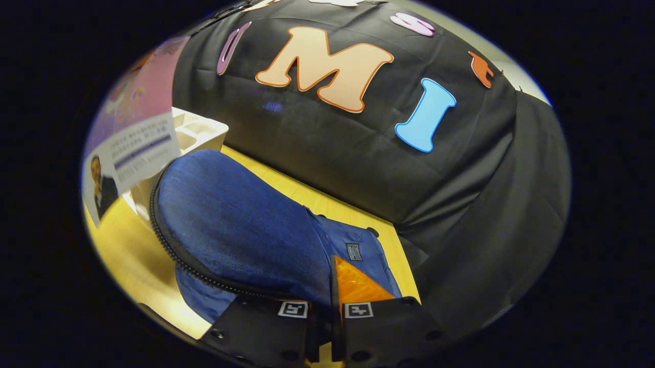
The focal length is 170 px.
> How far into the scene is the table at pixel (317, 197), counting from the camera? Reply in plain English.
Roughly 57.1 cm from the viewpoint.
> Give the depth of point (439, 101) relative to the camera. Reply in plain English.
It's about 37.7 cm away.
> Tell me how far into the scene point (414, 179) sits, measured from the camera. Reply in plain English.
Its depth is about 52.7 cm.
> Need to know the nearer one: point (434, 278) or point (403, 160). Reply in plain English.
Point (403, 160) is nearer the lens.
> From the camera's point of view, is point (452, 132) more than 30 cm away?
yep
